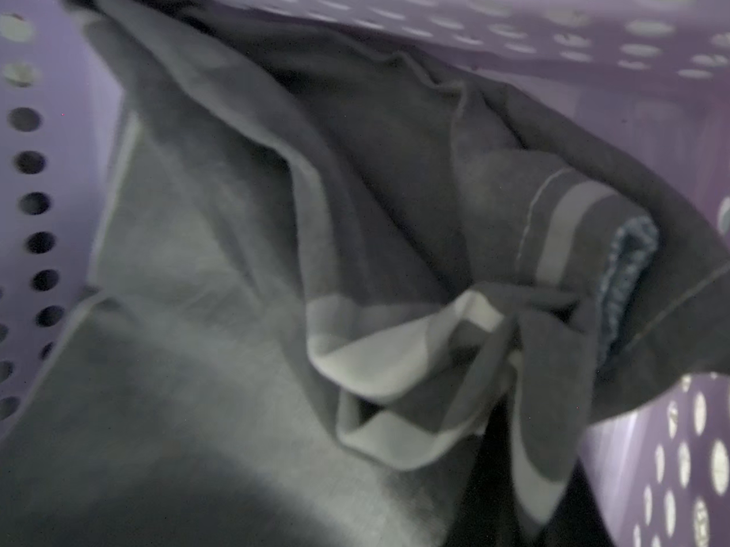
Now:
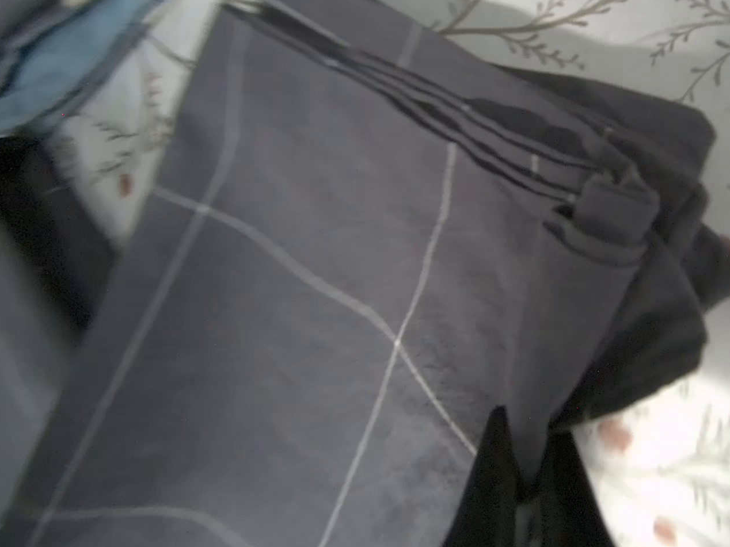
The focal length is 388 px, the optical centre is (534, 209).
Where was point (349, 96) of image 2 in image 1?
out of view
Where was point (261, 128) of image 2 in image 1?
out of view
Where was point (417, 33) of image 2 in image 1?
out of view
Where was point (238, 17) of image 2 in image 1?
out of view
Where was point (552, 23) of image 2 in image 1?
out of view
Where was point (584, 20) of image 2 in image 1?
out of view
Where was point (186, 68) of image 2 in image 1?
out of view
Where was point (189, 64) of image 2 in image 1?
out of view
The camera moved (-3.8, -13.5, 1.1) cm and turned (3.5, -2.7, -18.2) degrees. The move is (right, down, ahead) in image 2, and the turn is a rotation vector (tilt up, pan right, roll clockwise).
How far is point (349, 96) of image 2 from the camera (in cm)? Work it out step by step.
Same point in image 1: out of view, so can't triangulate
Estimated depth ≈ 12.7 cm
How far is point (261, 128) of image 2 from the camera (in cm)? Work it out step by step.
Same point in image 1: out of view, so can't triangulate
Estimated depth ≈ 13.6 cm
